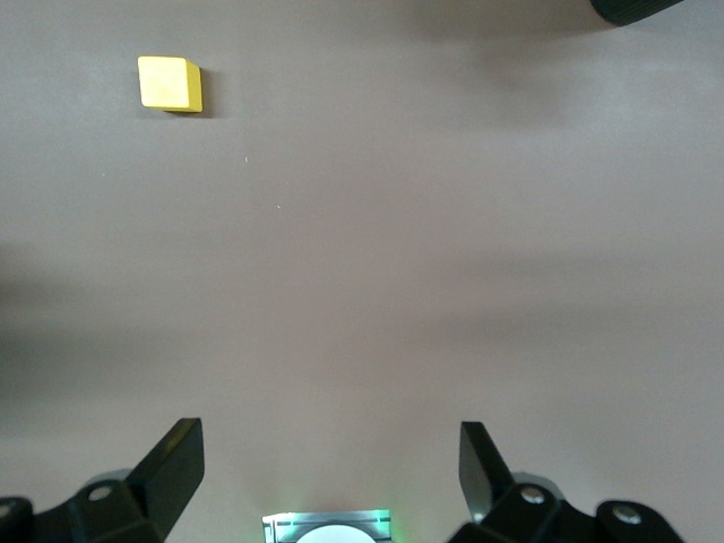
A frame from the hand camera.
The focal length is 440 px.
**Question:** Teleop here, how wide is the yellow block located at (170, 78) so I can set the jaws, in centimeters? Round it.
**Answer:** 6

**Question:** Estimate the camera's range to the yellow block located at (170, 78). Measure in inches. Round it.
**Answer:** 18

